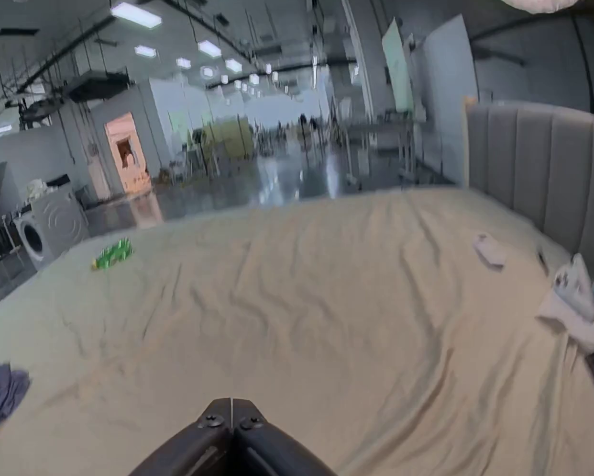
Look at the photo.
Tell me the distance from the viewpoint to the point at 246,64.
Answer:
Roughly 260.3 inches.
Given the point at 158,279 and the point at 368,343, return the one closer to the camera.
Answer:
It looks like the point at 368,343 is nearer.
Which is at a greater distance from the camera, the point at 161,80 or the point at 222,289?
Answer:
The more distant is the point at 161,80.
